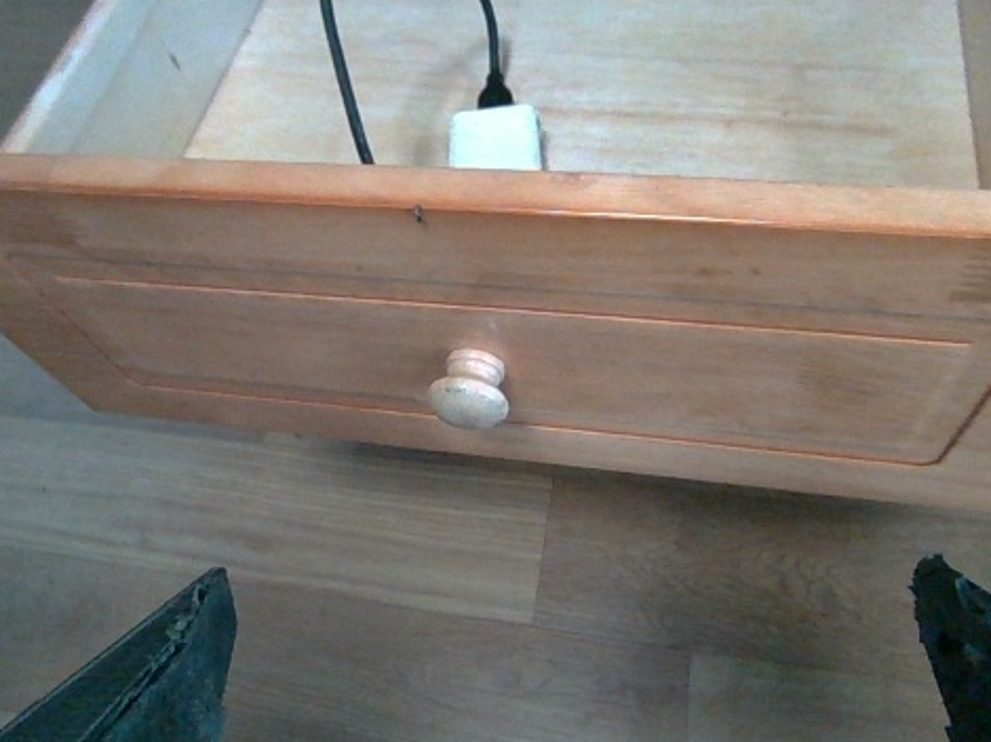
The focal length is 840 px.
how far in front of the tool tip is the charger, along the approach
Use millimeters. A rough figure will do.

270 mm

Teleop check — nudging the hand 200 mm forward, would it still be short of the round pale knob? Reply YES or NO.

NO

Is the round pale knob left or right of the gripper, and by how much in millimeters? A rough figure will do.

left: 15 mm

